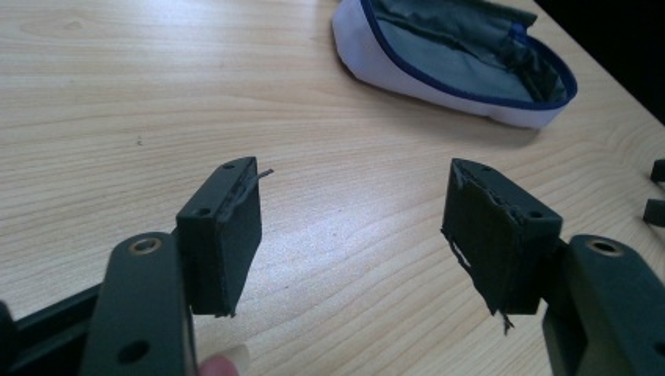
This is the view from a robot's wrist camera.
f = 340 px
What depth would a depth sensor at the camera report for pixel (392, 180)? (Unit: meters) Return JSON. Answer: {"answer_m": 0.220}
How much distance separates the camera from pixel (55, 259)? (Unit: meters) Return JSON. Answer: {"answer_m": 0.132}
distance from camera to pixel (68, 85)? (Unit: meters) Return JSON. Answer: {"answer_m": 0.173}
Pixel (98, 18): how much farther than pixel (497, 184)? (Unit: meters) Return JSON. Answer: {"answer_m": 0.114}
